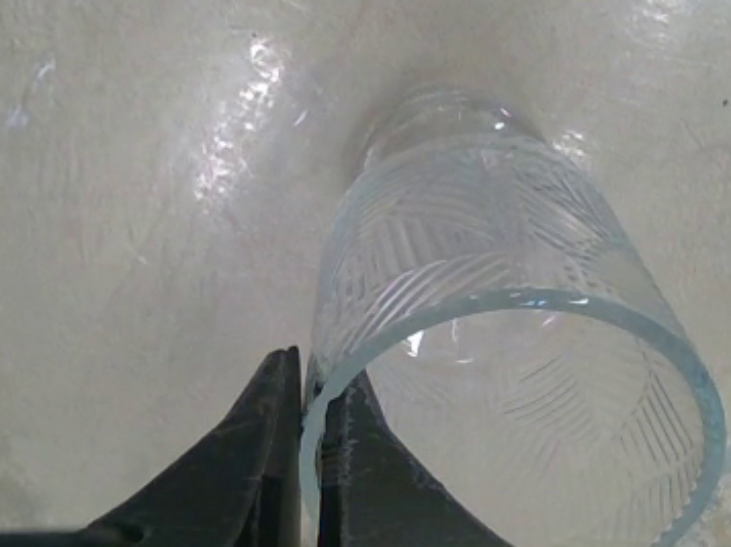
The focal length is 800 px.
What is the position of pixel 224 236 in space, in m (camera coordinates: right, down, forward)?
(-0.043, -0.011, 0.244)

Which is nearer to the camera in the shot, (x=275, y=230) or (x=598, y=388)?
(x=598, y=388)

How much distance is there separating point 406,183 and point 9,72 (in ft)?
0.45

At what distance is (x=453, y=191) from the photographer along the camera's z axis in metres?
0.15

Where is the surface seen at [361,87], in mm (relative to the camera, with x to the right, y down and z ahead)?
(-1, -52, 223)

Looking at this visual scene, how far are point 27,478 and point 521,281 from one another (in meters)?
0.23

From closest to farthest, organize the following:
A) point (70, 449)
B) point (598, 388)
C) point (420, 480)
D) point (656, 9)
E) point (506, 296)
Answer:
point (420, 480), point (506, 296), point (598, 388), point (656, 9), point (70, 449)

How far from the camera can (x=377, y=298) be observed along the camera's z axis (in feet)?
0.42

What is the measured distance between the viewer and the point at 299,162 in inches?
9.16

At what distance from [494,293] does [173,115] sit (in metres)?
0.14

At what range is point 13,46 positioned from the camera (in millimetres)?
221

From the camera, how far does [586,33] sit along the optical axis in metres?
0.21

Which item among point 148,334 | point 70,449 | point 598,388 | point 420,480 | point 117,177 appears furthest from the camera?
point 70,449

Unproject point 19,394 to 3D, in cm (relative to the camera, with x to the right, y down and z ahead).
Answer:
(-11.7, 4.1, 27.1)

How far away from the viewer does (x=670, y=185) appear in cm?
23.2

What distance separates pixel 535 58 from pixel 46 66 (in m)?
0.14

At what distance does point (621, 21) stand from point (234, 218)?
0.405 feet

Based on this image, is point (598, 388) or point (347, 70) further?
point (347, 70)

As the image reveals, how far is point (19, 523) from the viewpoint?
0.30 m

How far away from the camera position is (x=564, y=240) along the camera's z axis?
13.5 cm

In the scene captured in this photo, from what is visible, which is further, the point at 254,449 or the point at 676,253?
the point at 676,253

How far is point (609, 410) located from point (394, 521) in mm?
95

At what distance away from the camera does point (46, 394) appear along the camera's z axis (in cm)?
27.0
